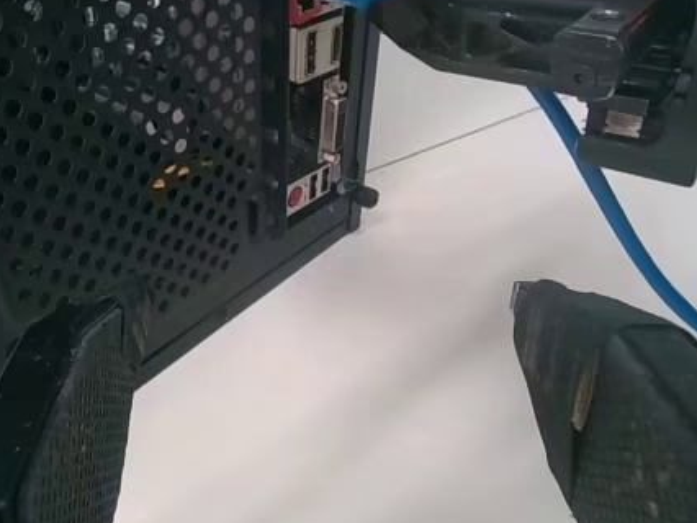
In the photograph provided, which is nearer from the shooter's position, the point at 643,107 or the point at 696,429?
the point at 696,429

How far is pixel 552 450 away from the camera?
0.091m

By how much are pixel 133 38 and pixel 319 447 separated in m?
0.144

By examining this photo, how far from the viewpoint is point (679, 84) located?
0.502ft

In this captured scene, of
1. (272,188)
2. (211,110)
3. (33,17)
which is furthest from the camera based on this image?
(272,188)

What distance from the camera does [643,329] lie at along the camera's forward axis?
0.257ft

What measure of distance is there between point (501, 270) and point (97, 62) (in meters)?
0.205

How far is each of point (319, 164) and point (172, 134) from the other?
9.1 centimetres

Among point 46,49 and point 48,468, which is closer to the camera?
point 48,468

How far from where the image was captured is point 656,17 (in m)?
0.145

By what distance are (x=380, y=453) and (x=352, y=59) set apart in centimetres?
15.3

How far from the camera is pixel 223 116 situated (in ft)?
0.697

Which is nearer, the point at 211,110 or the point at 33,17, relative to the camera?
the point at 33,17

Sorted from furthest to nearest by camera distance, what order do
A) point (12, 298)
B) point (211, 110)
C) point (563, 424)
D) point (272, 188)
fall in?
point (272, 188) > point (211, 110) > point (12, 298) > point (563, 424)

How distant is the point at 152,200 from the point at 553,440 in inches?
5.88

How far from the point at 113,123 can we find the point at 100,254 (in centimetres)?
4.1

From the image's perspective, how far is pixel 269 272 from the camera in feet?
0.913

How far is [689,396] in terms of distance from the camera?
0.225 ft

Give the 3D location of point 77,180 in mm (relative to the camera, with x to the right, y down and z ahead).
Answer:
(-76, -23, 176)

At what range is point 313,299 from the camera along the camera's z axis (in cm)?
28.3

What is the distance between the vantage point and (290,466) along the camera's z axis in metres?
0.216

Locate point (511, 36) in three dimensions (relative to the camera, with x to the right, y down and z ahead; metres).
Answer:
(0.041, -0.057, 0.167)

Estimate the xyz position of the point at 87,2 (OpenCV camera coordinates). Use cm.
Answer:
(-6.5, -6.5, 15.4)
